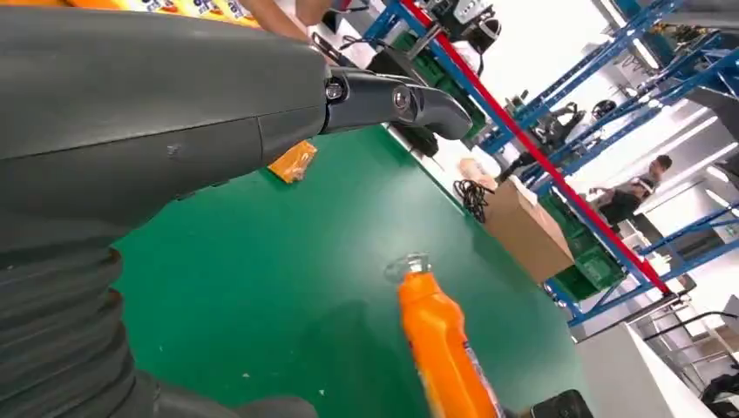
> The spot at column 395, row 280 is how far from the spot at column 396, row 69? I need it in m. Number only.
0.651
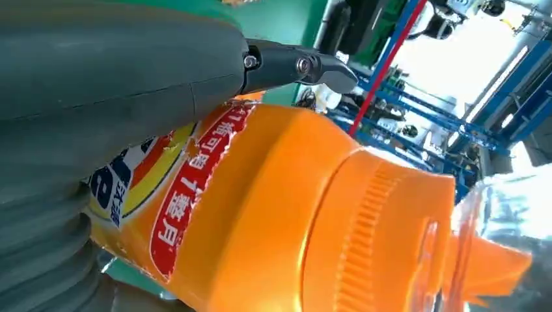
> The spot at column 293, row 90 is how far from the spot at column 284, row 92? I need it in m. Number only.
0.069
